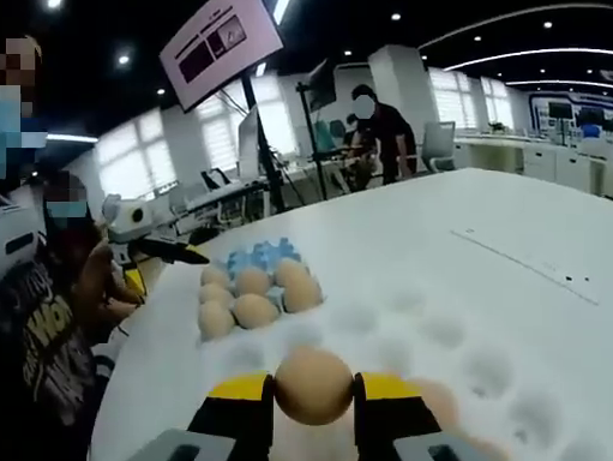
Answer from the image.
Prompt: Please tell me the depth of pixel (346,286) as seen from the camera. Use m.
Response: Approx. 0.316 m

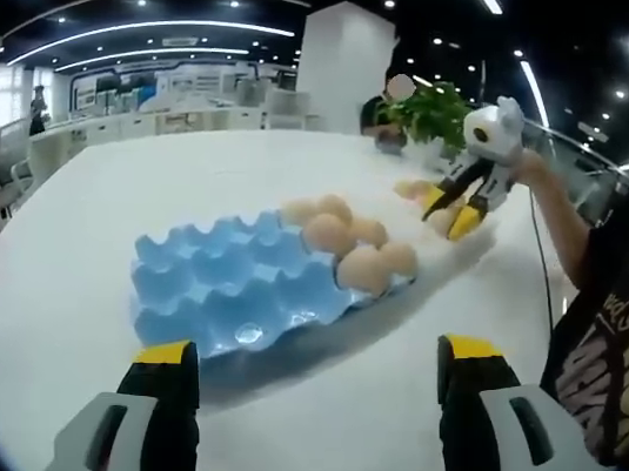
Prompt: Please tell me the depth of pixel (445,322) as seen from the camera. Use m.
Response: Approx. 0.196 m

